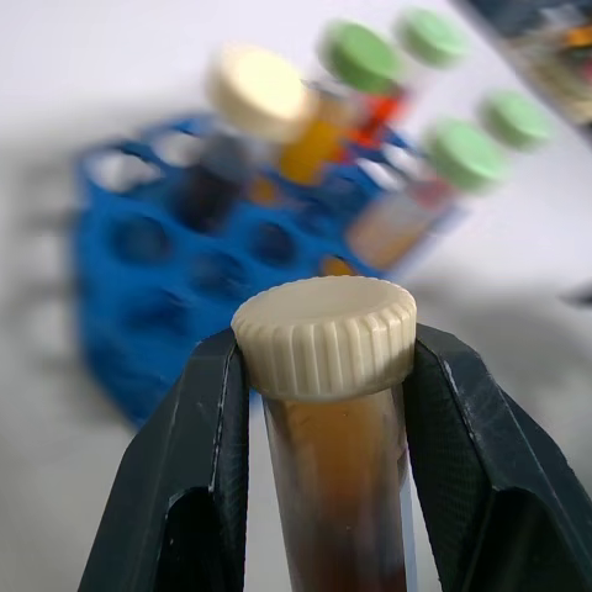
Prompt: If the pale green cap at <464, 154> tows the cream cap at <258, 91> behind it, which way is the pair heading in the image, left or right? Answer in JSON.
Response: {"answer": "right"}

Prompt: If the cream-capped brown tube at <326, 342> were nudged slightly to the right from the camera's view, would the cream-capped brown tube at <326, 342> and the pale green cap at <464, 154> end up further apart or closer together? Answer in JSON.
Response: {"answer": "closer together"}

